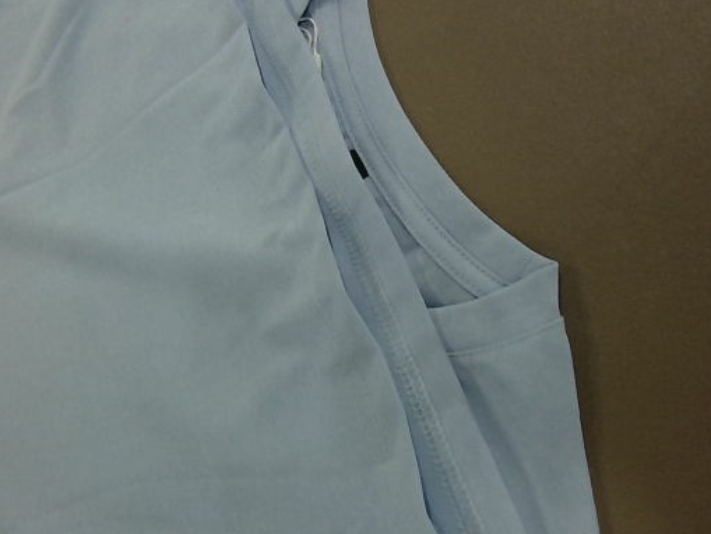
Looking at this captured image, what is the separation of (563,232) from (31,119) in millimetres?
301

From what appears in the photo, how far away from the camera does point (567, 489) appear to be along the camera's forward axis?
0.20 m

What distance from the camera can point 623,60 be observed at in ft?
0.74

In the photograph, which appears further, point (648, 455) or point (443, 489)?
point (443, 489)

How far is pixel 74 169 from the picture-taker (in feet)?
1.12

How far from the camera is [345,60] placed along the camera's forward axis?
28.1 cm

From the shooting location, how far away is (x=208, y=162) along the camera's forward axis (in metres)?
0.30

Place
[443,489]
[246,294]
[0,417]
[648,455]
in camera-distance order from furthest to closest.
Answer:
1. [0,417]
2. [246,294]
3. [443,489]
4. [648,455]

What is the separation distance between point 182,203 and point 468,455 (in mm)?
173

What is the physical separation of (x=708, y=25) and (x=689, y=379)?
11.9 cm

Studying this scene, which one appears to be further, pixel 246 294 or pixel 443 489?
pixel 246 294

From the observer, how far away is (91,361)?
12.14 inches

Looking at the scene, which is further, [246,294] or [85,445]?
[85,445]

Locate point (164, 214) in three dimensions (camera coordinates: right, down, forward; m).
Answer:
(-0.090, -0.025, 0.306)

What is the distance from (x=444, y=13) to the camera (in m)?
0.26

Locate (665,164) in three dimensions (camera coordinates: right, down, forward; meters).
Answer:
(0.103, -0.034, 0.213)

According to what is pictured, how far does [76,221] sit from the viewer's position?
1.087ft

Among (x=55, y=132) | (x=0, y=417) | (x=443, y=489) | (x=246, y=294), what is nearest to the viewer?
(x=443, y=489)

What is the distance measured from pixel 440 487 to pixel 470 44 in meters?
0.17

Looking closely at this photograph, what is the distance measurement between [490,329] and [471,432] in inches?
1.41

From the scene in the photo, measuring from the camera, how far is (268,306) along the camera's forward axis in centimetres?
26.8

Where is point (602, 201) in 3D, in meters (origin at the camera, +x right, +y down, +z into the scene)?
(0.085, -0.022, 0.219)

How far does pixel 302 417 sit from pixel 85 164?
18.6 centimetres
